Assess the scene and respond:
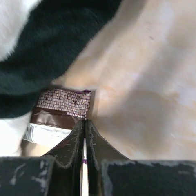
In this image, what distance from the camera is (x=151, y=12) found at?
0.393 feet

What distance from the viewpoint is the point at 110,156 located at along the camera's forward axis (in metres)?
0.08

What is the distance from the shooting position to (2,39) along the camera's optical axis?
86 millimetres

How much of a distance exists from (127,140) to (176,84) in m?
0.05

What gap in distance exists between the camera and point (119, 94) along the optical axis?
13.6 centimetres

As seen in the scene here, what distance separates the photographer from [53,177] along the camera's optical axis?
0.04 metres

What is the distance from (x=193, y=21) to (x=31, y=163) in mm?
121

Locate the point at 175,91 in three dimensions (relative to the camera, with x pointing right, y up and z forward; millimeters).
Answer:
(51, 4, 119)

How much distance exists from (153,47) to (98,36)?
0.141 feet

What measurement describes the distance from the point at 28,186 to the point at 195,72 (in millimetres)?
115

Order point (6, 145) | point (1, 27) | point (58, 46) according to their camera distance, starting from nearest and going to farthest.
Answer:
1. point (1, 27)
2. point (58, 46)
3. point (6, 145)

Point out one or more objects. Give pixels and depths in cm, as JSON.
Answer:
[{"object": "brown packet", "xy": [60, 112], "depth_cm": 15.4}]

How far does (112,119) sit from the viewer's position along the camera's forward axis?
0.14m

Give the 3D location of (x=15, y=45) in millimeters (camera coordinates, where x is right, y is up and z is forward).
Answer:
(-45, 29, 95)

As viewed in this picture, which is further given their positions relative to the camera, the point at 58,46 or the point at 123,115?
the point at 123,115

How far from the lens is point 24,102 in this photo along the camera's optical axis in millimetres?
132

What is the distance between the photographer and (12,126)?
14.0cm

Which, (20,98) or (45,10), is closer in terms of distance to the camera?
(45,10)
